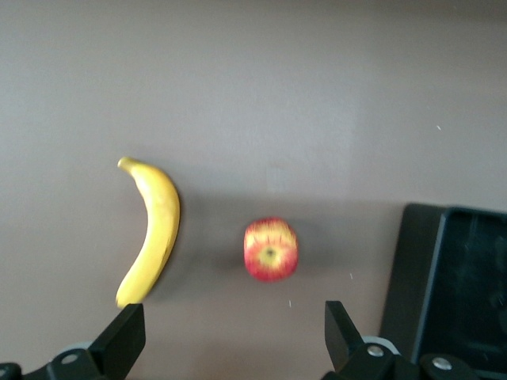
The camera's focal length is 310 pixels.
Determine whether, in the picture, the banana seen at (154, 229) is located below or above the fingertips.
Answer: above
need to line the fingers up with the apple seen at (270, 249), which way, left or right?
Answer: right
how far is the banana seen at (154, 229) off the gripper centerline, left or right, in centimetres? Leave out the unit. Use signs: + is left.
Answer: 11.3
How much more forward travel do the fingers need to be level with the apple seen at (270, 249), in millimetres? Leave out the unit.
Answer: 179
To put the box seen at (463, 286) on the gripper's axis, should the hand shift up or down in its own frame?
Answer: down
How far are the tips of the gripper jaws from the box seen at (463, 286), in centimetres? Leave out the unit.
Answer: 37.8
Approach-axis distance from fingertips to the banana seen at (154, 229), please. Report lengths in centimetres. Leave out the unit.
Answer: 20.7
